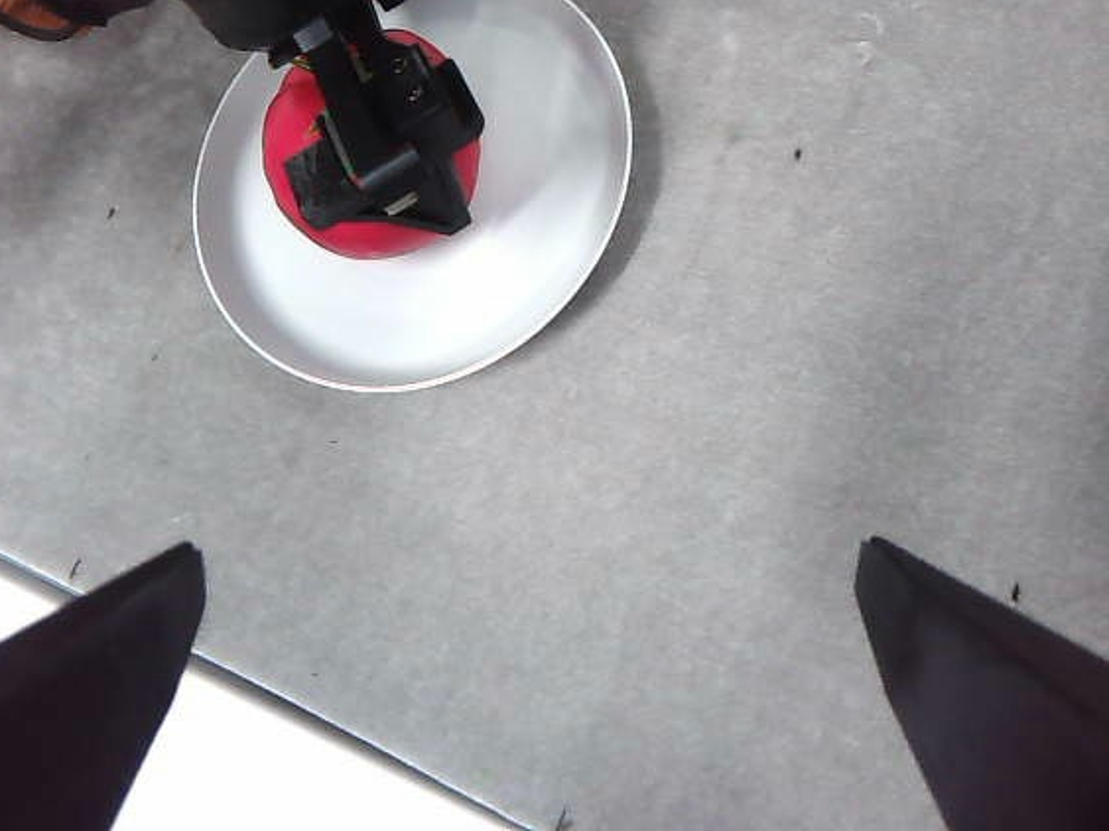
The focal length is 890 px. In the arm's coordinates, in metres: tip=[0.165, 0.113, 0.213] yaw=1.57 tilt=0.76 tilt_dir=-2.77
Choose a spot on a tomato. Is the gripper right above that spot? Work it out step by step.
Tomato: at (292, 113)
Going straight down, the gripper lands at: (710, 621)
Offset right in the picture: about -0.128 m
Offset up in the picture: about 0.170 m
Picture right, in the arm's axes = (cos(yaw), sin(yaw)) = (cos(1.57), sin(1.57)) = (0.001, 1.000)
Picture up, in the arm's axes = (-sin(yaw), cos(yaw)) = (-1.000, 0.001)
Move = offset right * picture right + offset up * picture up = -0.128 * (0.001, 1.000) + 0.170 * (-1.000, 0.001) = (-0.170, -0.128) m
New position = tip + move = (0.165, 0.113) + (-0.170, -0.128) = (-0.005, -0.015) m
Length of the move = sqrt((-0.170)^2 + (-0.128)^2) = 0.213 m
Lined up (within 0.02 m)? 0.213 >= 0.02, so no
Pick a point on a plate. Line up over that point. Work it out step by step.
Plate: at (428, 318)
Going straight down, the gripper lands at: (710, 621)
Offset right in the picture: about -0.102 m
Offset up in the picture: about 0.113 m
Picture right, in the arm's axes = (cos(yaw), sin(yaw)) = (cos(1.57), sin(1.57)) = (0.001, 1.000)
Picture up, in the arm's axes = (-sin(yaw), cos(yaw)) = (-1.000, 0.001)
Move = offset right * picture right + offset up * picture up = -0.102 * (0.001, 1.000) + 0.113 * (-1.000, 0.001) = (-0.113, -0.102) m
New position = tip + move = (0.165, 0.113) + (-0.113, -0.102) = (0.052, 0.011) m
Length of the move = sqrt((-0.113)^2 + (-0.102)^2) = 0.152 m
Lined up already (within 0.02 m)? 0.152 >= 0.02, so no
